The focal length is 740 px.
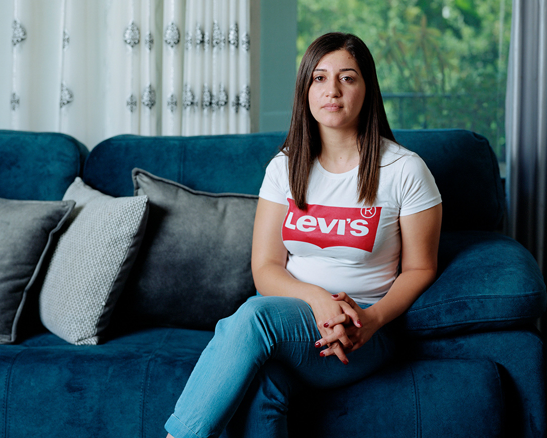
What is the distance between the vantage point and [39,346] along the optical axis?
180cm

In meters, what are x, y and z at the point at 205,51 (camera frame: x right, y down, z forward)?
(-0.24, -0.60, 2.63)

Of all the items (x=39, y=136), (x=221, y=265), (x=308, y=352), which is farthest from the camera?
(x=39, y=136)

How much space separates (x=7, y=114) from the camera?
9.03 ft

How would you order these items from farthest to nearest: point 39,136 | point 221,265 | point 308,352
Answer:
1. point 39,136
2. point 221,265
3. point 308,352

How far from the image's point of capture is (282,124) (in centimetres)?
283

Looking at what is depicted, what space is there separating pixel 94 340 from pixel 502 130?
173cm

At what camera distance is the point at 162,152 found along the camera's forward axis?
7.40ft

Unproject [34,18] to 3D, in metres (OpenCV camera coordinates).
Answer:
(-0.85, -0.72, 2.71)

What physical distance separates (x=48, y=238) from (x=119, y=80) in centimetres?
87

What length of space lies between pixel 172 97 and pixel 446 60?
1.05 meters

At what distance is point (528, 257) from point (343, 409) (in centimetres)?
61

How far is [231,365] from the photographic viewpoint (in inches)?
56.8

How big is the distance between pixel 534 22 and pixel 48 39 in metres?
1.74

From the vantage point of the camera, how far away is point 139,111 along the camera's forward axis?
2669 millimetres

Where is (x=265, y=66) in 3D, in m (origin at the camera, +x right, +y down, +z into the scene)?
(-0.03, -0.58, 2.82)

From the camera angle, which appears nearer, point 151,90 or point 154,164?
point 154,164

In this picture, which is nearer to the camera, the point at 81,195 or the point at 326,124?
the point at 326,124

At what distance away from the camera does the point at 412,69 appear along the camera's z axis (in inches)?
111

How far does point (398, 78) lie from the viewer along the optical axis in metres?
2.81

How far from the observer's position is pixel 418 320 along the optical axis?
1.64 metres

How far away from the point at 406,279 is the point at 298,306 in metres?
0.27

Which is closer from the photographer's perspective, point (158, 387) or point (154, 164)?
point (158, 387)
